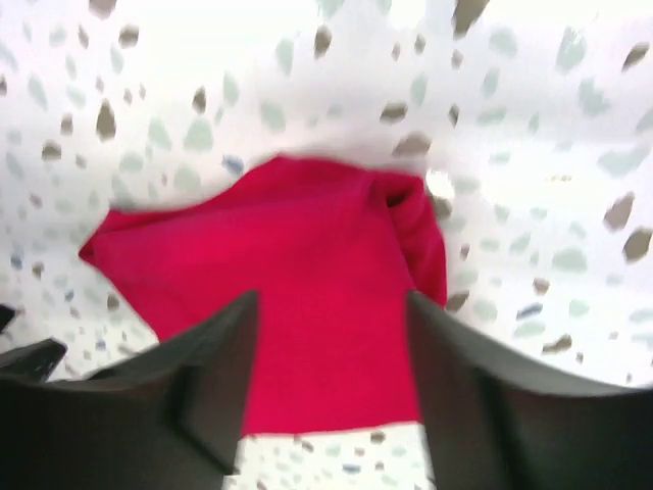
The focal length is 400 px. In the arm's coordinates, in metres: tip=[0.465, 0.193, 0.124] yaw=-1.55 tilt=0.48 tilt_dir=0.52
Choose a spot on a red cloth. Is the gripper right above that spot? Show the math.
Red cloth: at (332, 239)
Where the gripper would land: (365, 224)
Offset right in the image ≈ -0.018 m
Offset up in the image ≈ -0.011 m
Image right, in the arm's axes = (cos(yaw), sin(yaw)) = (cos(-1.55), sin(-1.55)) = (0.021, -1.000)
Image up, in the arm's axes = (-sin(yaw), cos(yaw)) = (1.000, 0.021)
Move = offset right · image right + offset up · image up = -0.018 · (0.021, -1.000) + (-0.011) · (1.000, 0.021) = (-0.011, 0.018) m
Goal = tip + move = (0.465, 0.193) + (-0.011, 0.018) = (0.454, 0.211) m
Distance to move = √((-0.011)² + 0.018²) = 0.021 m
Lined up (within 0.02 m)? 0.021 ≥ 0.02, so no
